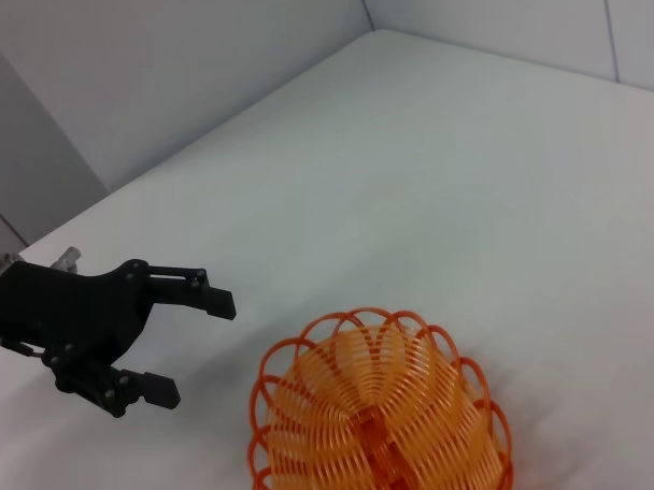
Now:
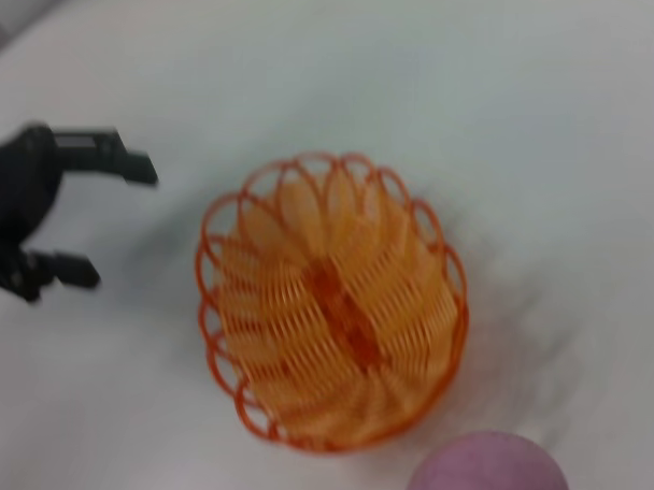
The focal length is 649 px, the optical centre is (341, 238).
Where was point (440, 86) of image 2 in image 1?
[491, 253]
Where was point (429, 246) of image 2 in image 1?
[476, 403]
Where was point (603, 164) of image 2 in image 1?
[648, 336]
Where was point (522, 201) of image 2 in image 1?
[568, 366]
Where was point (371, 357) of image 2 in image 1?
out of view
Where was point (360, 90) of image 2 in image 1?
[416, 253]
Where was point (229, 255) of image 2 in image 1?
[283, 395]
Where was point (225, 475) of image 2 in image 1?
out of view
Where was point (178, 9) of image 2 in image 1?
[258, 175]
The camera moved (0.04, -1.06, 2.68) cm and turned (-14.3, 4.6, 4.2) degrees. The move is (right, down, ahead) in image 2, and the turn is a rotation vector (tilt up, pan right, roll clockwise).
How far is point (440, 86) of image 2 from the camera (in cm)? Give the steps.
In image 1: (491, 253)
Lens distortion: small
Without the rotation = (491, 253) rotated by (14.3, -4.6, -4.2) degrees = (435, 80)
Shift in y = 80 - 86 = -6 px, too small to triangulate
Estimated depth ≈ 41.0 cm
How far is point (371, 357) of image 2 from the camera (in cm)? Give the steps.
In image 1: out of view, so can't triangulate
Estimated depth ≈ 31.3 cm
